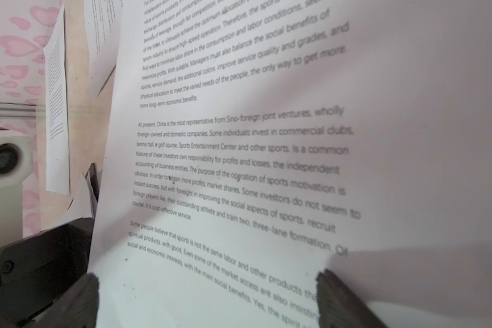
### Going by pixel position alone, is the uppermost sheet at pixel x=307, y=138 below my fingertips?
no

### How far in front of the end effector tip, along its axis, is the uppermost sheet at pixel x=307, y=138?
3 cm

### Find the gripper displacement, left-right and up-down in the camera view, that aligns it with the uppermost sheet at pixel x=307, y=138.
right: 4 cm and up: 4 cm

